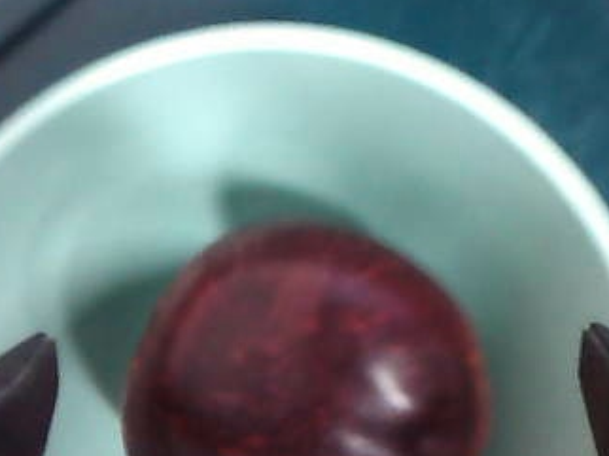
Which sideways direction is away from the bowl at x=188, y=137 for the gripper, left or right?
Right
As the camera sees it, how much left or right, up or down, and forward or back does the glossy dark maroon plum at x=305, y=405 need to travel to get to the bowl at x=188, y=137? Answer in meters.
Left 0.025 metres, up 0.041 metres and forward 0.044 metres
